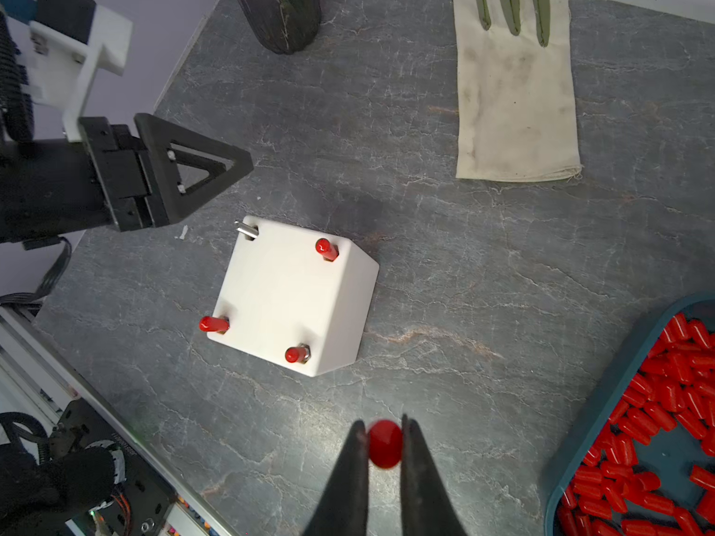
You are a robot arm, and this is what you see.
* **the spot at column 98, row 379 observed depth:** 455 mm
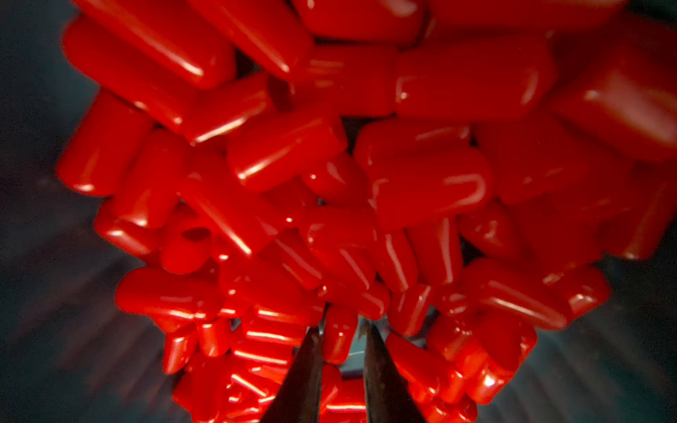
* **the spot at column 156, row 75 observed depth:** 58 mm
